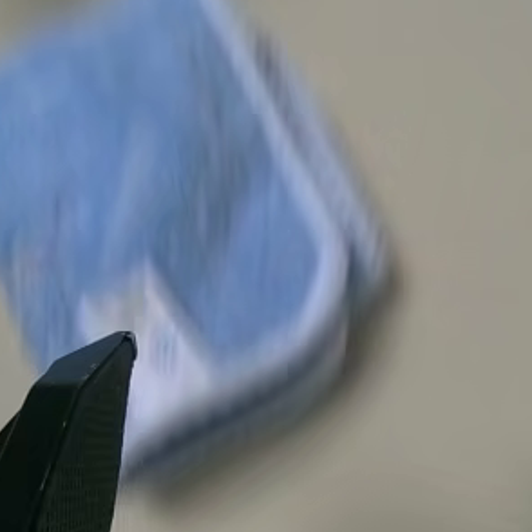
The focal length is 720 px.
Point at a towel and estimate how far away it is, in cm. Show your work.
Location: (151, 270)
Endpoints: (17, 317), (328, 125)
Size in the image = sqrt((328 - 17)^2 + (317 - 125)^2) = 365 px
Real size: about 13.8 cm
Distance = focal length * real size / size in the image = 720 * 13.8 / 365 = 27.2 cm
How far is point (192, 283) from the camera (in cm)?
25.4
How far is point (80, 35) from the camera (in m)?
0.291
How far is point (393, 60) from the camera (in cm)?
28.2
